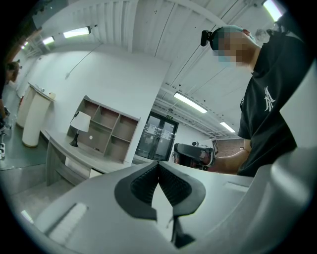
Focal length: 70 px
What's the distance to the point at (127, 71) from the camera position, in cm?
113.1 cm
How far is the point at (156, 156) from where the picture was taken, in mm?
3661 mm
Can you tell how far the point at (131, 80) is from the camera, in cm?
112.5 cm
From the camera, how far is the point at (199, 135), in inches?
178.1 in
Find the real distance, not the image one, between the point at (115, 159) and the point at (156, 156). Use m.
3.080 m
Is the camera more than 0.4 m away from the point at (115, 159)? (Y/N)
Y
